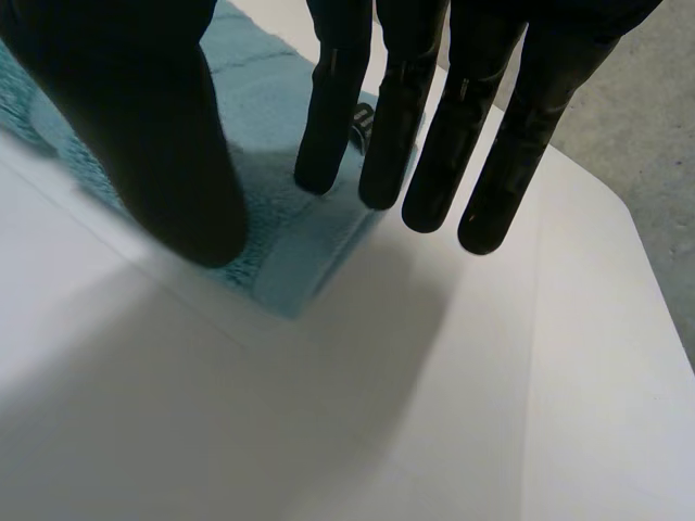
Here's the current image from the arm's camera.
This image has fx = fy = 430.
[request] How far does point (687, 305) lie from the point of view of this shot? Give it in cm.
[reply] 57.3 cm
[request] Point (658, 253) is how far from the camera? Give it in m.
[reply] 0.559 m
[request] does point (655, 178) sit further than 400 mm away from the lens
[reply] Yes
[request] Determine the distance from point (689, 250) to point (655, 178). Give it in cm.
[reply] 10.7 cm
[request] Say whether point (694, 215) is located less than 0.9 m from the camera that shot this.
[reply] Yes
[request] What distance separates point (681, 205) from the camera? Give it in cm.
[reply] 52.4 cm
